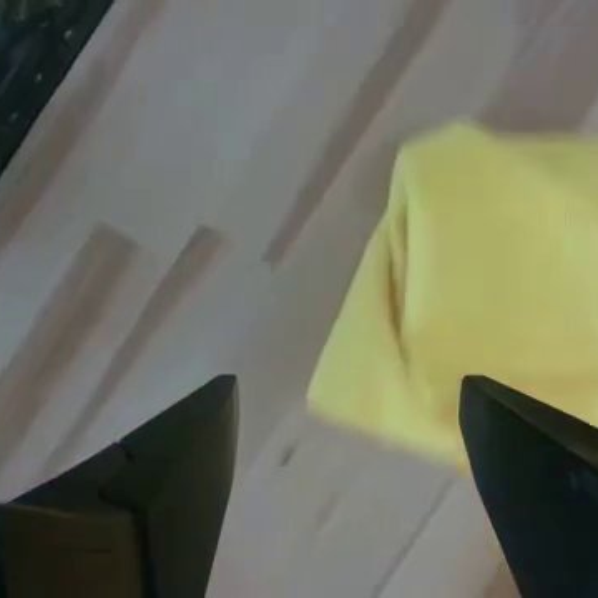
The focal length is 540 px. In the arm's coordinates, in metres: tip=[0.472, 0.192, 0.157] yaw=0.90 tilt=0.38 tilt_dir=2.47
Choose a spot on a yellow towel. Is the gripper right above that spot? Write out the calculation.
Yellow towel: pixel (557, 274)
Spot straight below the gripper: (320, 347)
Error right in the picture ≈ 0.108 m
Error up in the picture ≈ 0.035 m
Picture right, in the arm's axes = (cos(yaw), sin(yaw)) = (cos(0.90), sin(0.90)) = (0.622, 0.783)
Picture up, in the arm's axes = (-sin(yaw), cos(yaw)) = (-0.783, 0.622)
Move = error right × picture right + error up × picture up = 0.108 × (0.622, 0.783) + 0.035 × (-0.783, 0.622) = (0.040, 0.106) m
Goal = tip + move = (0.472, 0.192) + (0.040, 0.106) = (0.512, 0.298) m
Length of the move = √(0.040² + 0.106²) = 0.113 m
Lined up (within 0.02 m)? 0.113 ≥ 0.02, so no
